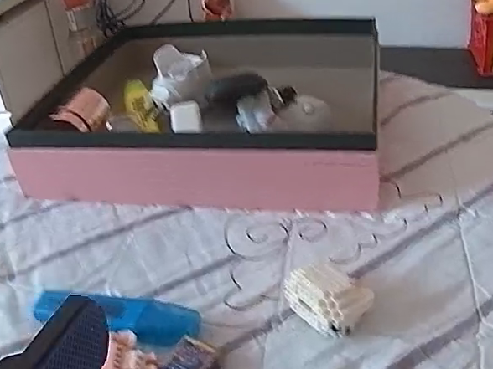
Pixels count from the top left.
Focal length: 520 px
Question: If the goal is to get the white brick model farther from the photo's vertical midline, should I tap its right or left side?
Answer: left

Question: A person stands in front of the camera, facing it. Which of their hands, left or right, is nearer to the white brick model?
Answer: left

